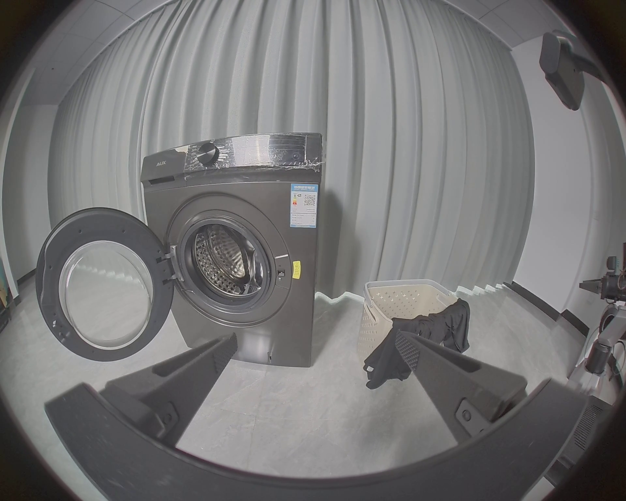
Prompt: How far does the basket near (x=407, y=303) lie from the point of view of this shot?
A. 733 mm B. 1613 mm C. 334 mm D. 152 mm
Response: A

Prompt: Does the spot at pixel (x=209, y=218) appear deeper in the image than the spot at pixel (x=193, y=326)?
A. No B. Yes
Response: A

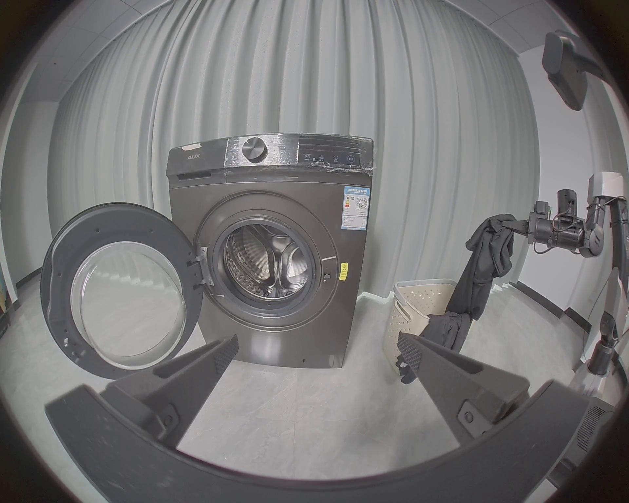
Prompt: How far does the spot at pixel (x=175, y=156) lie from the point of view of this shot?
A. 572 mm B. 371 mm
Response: B

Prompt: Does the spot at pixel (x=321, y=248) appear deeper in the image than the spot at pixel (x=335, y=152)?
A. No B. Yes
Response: B

